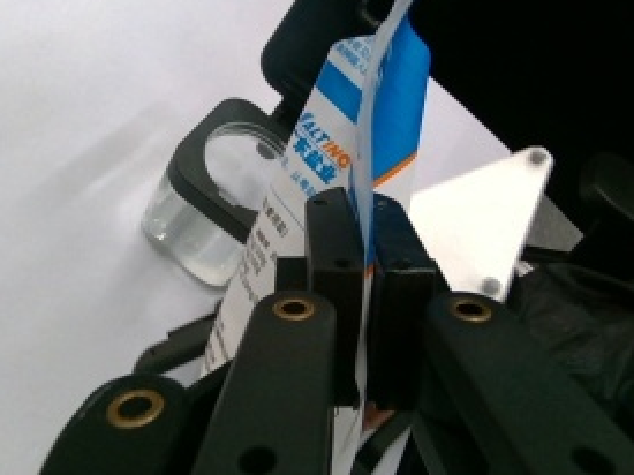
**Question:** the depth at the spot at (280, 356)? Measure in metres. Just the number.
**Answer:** 0.065

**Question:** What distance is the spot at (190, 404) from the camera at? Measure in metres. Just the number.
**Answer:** 0.061

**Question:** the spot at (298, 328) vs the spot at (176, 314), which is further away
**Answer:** spot at (176, 314)

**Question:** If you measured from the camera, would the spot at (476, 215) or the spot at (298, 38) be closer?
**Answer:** spot at (476, 215)

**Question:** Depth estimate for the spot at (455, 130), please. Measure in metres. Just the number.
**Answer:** 0.527

